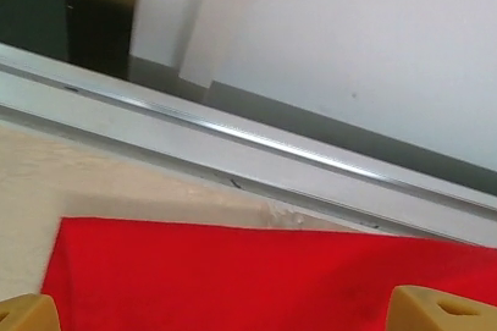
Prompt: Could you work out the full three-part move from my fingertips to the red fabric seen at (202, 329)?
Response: Left by 0.8 cm, then down by 10.8 cm, then forward by 9.3 cm.

